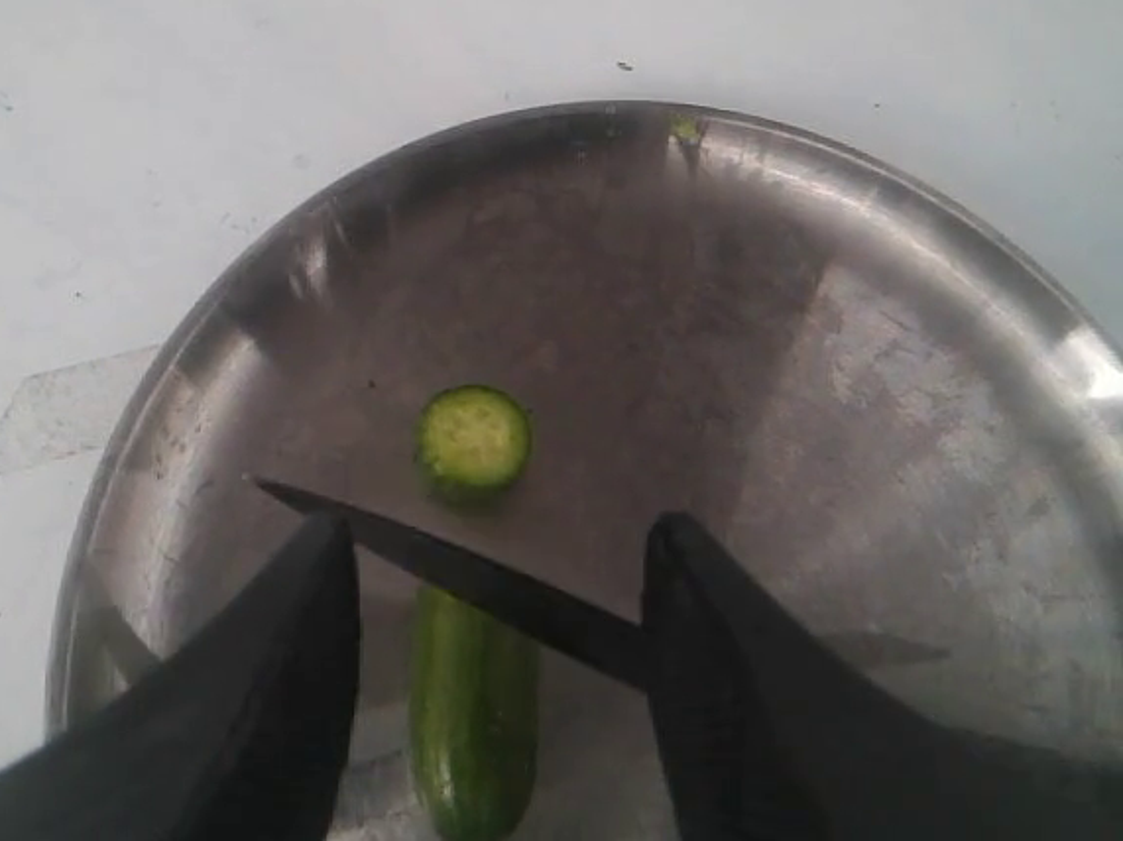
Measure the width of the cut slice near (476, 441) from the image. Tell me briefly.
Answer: The cut slice near (476, 441) measures 2.5 cm across.
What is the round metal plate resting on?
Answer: A white surface
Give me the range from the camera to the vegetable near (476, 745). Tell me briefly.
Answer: Looking through the camera, the vegetable near (476, 745) is about 16.8 cm away.
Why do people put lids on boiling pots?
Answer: To keep heat in
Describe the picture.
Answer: A dark blade is held over a green cucumber-like vegetable on a round metal plate, with a cut piece lying just beyond it.
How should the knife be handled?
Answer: By the handle, blade pointing away
